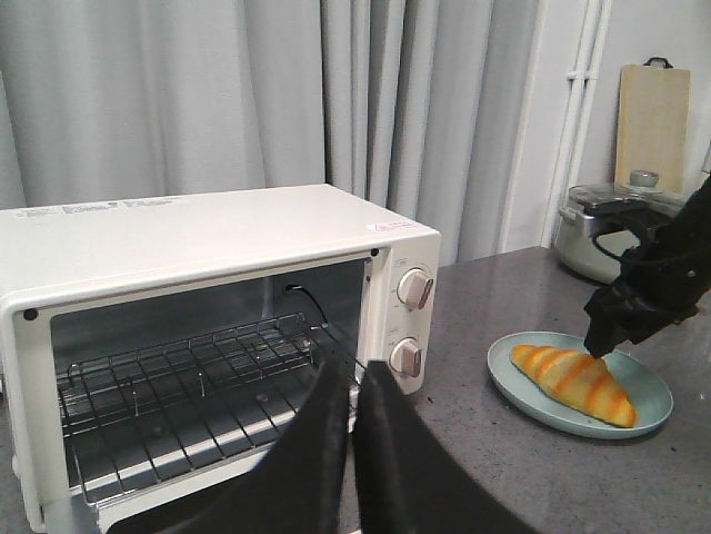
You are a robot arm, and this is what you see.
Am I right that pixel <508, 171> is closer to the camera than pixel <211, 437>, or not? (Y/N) N
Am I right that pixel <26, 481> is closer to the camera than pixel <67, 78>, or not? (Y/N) Y
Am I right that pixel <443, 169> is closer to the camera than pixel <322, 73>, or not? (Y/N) N
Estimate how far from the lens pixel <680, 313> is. 0.494 metres
